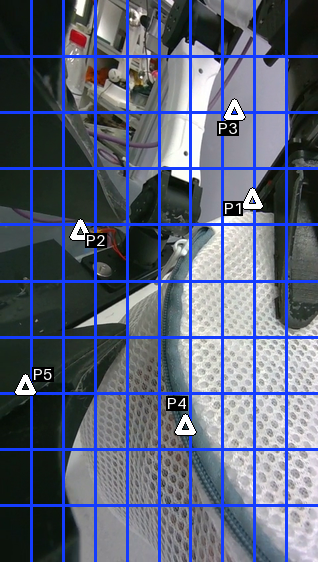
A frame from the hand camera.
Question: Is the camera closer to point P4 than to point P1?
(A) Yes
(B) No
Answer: A

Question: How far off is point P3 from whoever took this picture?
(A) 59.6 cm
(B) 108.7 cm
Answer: A

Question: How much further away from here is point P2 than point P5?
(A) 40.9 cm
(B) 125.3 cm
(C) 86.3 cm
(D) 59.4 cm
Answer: A

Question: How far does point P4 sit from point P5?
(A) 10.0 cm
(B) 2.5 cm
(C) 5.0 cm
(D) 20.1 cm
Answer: C

